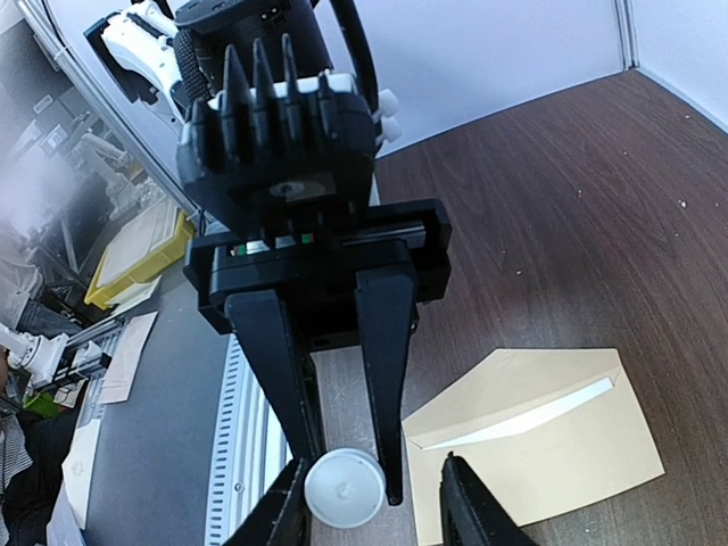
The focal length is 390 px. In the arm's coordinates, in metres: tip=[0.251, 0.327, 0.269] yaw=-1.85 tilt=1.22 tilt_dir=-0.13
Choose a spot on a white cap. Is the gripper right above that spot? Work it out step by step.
White cap: pixel (342, 489)
Spot straight below the gripper: (375, 477)
Offset right in the picture ~ 0.000 m
Offset up in the picture ~ -0.007 m
Picture right, in the arm's axes = (cos(yaw), sin(yaw)) = (cos(-1.85), sin(-1.85)) = (-0.276, -0.961)
Picture up, in the arm's axes = (-sin(yaw), cos(yaw)) = (0.961, -0.276)
Move = offset right * picture right + offset up * picture up = 0.000 * (-0.276, -0.961) + (-0.007) * (0.961, -0.276) = (-0.007, 0.002) m
Target = tip + move = (0.251, 0.327) + (-0.007, 0.002) = (0.244, 0.329) m
Length of the move = sqrt((-0.007)**2 + 0.002**2) = 0.007 m
Lined up (within 0.02 m)? 0.007 < 0.02, so yes
